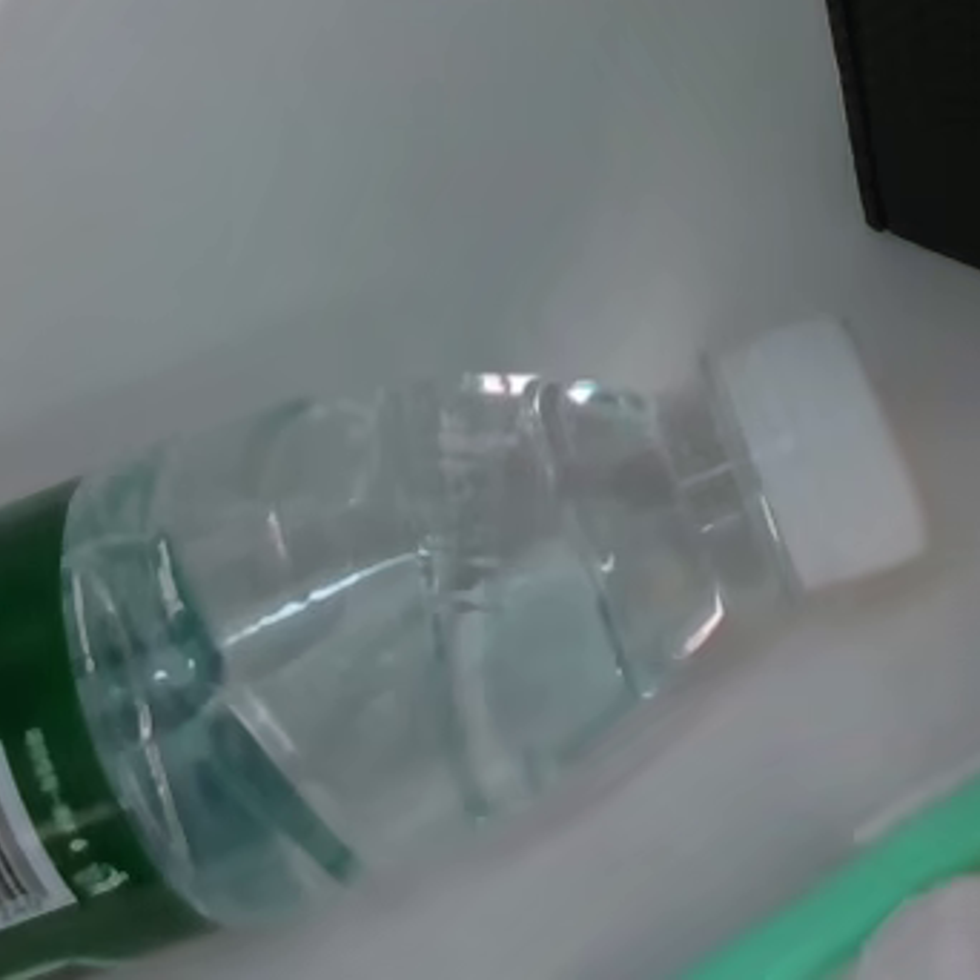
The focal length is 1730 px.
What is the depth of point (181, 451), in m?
0.219
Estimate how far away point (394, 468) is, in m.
0.208
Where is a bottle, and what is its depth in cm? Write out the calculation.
Position in the image: (339, 634)
Edges: (185, 440), (354, 878)
Apparent size = √((354 − 185)² + (878 − 440)²) = 469 px
Physical size ≈ 5.7 cm
Depth = focal length × physical size ÷ apparent size = 1730 × 5.7 ÷ 469 = 21.0 cm
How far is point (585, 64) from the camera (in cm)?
28.1
